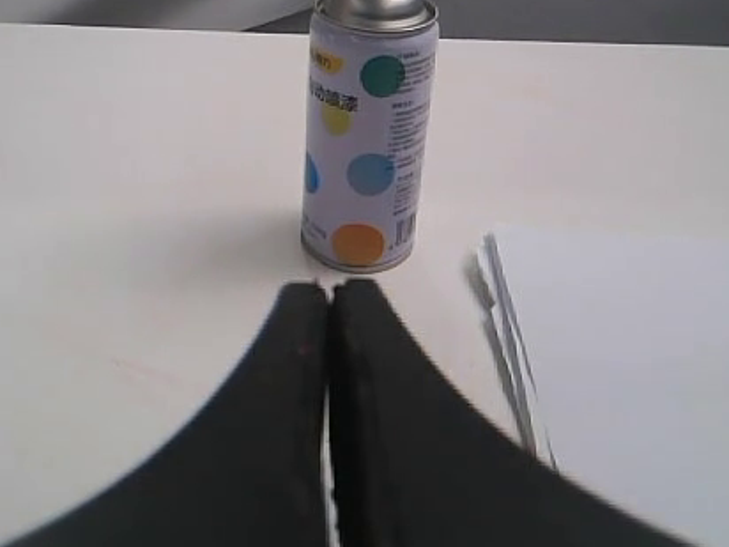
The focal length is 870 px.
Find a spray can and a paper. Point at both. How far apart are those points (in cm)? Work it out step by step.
Spray can: at (374, 30), depth ≈ 37.5 cm
Paper: at (708, 379), depth ≈ 37.4 cm
Gap across the image ≈ 20.6 cm
Depth gap = 37.5 - 37.4 = 0.1 cm
Distance = sqrt(gap across the image^2 + depth gap^2) = sqrt(20.6^2 + 0.1^2) = 20.6 cm
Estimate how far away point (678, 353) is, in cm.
38.8
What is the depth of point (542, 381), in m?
0.37
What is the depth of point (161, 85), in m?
0.61
